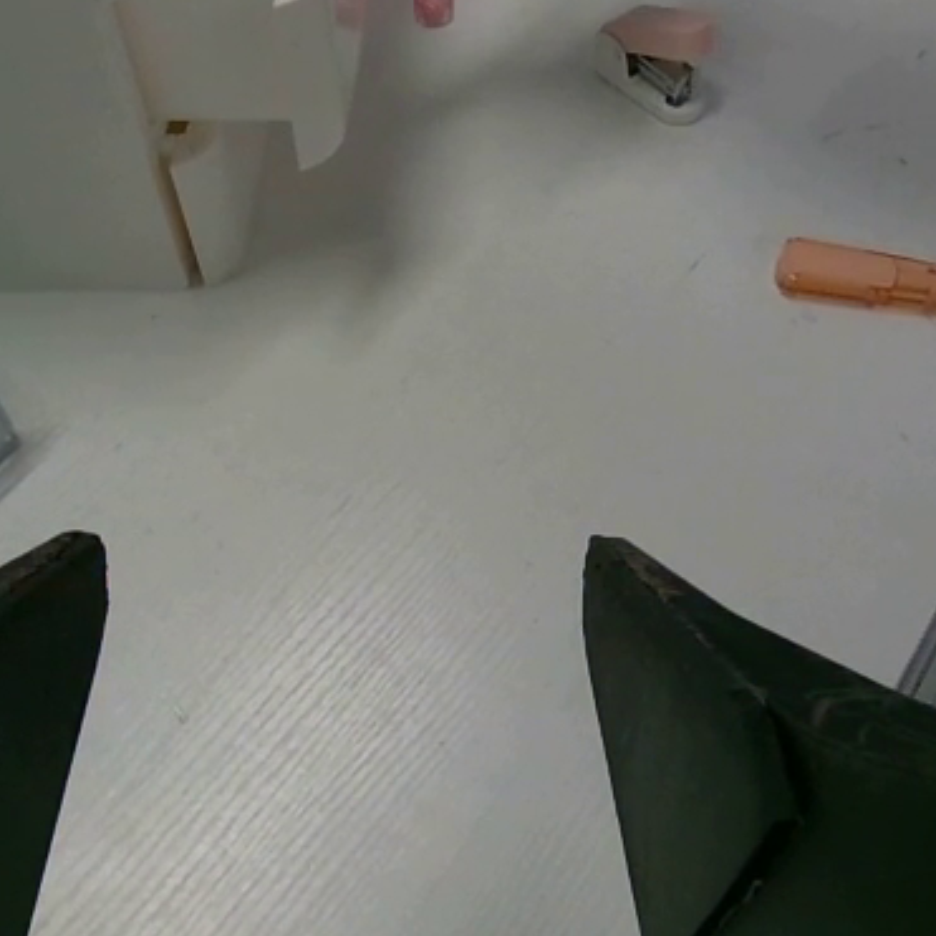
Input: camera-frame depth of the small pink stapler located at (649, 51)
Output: It's roughly 49 centimeters from the lens.
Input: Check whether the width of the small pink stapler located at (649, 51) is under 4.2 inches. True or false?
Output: true
